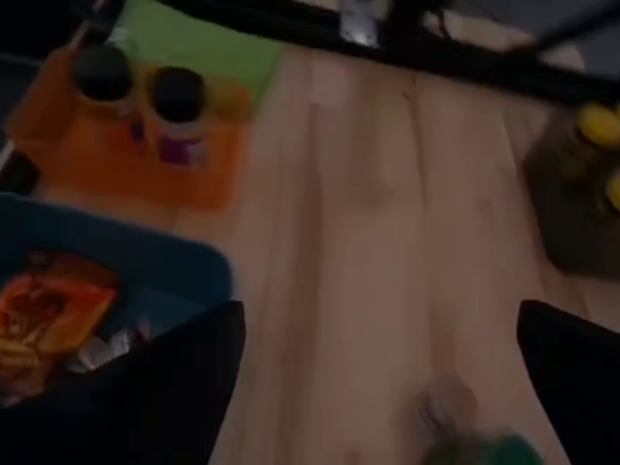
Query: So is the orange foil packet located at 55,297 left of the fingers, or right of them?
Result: The answer is left.
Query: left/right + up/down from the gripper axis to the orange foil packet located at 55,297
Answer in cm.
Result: Shift 22.6 cm left and 8.9 cm down.
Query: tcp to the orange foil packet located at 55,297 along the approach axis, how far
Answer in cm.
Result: Something like 19.0 cm.
